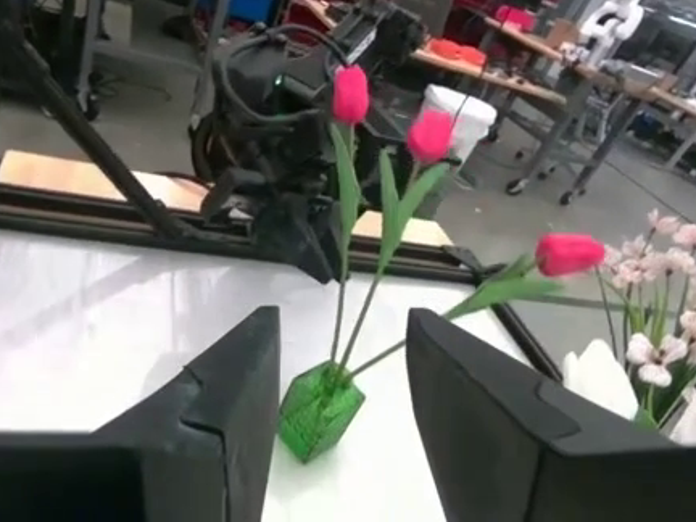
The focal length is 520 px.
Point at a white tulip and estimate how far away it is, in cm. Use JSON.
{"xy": [593, 371], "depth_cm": 23.9}
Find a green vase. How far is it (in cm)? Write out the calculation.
Location: (321, 403)
Endpoints: (283, 443), (347, 379)
Apparent size = √((347 - 283)² + (443 - 379)²) = 91 px
Real size ≈ 8.7 cm
Depth = focal length × real size / apparent size = 520 × 8.7 / 91 = 49.7 cm
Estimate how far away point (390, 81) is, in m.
3.456
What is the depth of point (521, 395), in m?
0.068
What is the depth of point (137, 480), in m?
0.035
